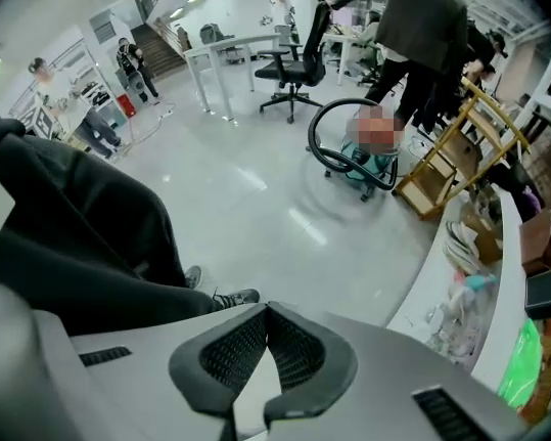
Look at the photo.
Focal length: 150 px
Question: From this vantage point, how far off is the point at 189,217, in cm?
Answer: About 94.1 cm from the camera.

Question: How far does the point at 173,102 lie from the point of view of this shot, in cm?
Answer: Roughly 198.4 cm.

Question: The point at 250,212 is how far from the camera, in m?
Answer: 0.936 m or so.

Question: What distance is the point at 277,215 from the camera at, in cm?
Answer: That's 92.0 cm.

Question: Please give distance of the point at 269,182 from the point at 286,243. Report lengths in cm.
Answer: 43.9 cm

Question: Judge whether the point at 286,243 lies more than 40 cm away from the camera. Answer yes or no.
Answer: yes

